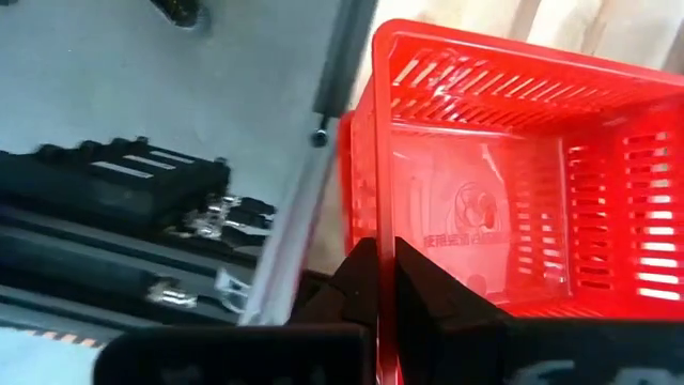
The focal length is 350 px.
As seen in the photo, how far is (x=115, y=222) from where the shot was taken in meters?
0.232

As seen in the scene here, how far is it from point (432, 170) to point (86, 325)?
258 mm

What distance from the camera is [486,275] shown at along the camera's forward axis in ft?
0.630

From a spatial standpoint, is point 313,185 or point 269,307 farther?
point 269,307

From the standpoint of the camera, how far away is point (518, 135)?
20.2 cm

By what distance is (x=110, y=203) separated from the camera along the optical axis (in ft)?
0.780

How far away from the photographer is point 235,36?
21.8 centimetres

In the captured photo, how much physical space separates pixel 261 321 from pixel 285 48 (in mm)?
186

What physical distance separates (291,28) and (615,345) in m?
0.226

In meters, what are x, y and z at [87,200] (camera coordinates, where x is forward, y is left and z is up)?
(0.237, 0.180, -0.005)

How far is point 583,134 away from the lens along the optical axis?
0.200m

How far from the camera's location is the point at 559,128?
20.1cm

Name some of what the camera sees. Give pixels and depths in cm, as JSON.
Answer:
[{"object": "metal frame rail", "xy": [305, 183], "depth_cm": 22.4}]

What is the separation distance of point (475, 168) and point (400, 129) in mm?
49

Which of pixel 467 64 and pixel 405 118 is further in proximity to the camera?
pixel 405 118

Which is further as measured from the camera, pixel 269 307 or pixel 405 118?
pixel 269 307

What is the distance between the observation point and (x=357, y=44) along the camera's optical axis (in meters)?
0.217

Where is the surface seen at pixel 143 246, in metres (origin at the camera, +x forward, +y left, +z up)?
(0.236, 0.140, -0.036)
